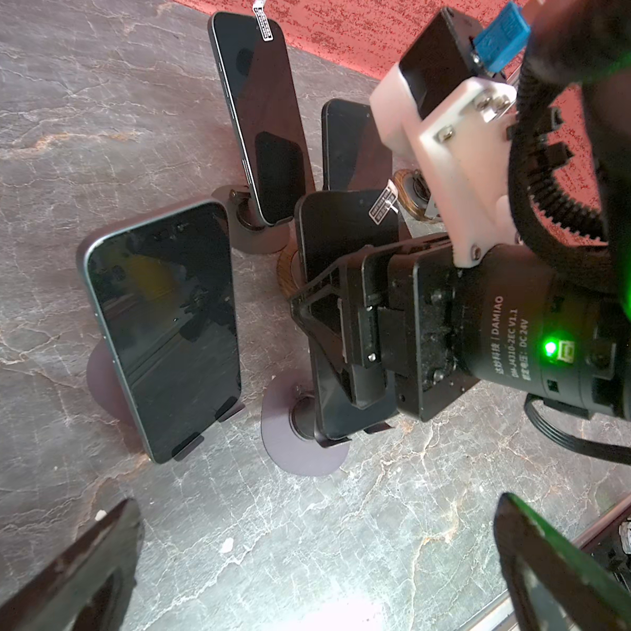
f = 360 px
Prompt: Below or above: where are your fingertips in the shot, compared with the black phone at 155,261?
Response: Below.

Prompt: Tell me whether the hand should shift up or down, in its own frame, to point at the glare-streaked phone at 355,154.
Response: Up.

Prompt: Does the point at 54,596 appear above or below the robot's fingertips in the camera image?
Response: Below.

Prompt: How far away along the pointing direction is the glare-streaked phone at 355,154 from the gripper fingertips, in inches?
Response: 10.1in.

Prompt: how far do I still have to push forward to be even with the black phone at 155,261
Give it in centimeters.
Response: 9.0cm.

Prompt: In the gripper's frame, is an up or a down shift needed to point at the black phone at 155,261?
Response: Up.

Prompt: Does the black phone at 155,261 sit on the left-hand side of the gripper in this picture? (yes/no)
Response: Yes.

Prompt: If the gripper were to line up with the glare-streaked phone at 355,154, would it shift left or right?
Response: Right.

